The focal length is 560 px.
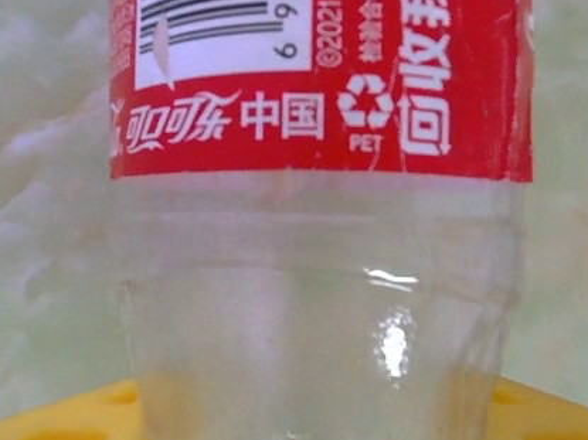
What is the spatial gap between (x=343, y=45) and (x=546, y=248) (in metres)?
0.127

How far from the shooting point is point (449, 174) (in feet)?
0.202

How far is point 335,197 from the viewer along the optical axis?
0.059 metres

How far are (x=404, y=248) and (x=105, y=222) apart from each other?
11.0cm

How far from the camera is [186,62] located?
0.201 feet

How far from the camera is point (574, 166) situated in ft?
0.535

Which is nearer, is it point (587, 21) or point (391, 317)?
point (391, 317)

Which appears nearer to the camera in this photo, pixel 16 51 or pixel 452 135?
pixel 452 135

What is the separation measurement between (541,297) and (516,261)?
1.3 centimetres

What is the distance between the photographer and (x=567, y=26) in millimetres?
166

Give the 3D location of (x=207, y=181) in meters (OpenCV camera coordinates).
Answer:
(-0.009, -0.004, 0.061)

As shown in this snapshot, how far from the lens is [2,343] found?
14.8 cm

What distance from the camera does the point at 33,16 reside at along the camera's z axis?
0.502ft

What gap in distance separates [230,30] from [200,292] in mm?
29

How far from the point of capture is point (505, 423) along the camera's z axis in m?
0.072

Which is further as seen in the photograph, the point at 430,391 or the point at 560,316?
the point at 560,316

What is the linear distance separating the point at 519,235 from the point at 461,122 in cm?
10.8

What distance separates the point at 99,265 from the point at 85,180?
2.3 centimetres

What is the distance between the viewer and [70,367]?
0.489 feet

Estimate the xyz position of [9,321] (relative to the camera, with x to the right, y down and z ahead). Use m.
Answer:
(-0.075, 0.027, 0.148)

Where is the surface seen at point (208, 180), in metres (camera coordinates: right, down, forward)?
(-0.009, -0.004, 0.061)
